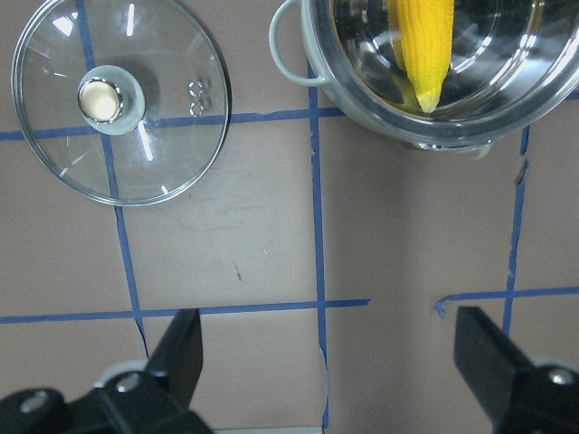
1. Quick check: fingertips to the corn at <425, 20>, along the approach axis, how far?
9.9 in forward.
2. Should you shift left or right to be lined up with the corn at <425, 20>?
Right for the corn at <425, 20>.
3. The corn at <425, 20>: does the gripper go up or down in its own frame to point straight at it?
It's up.
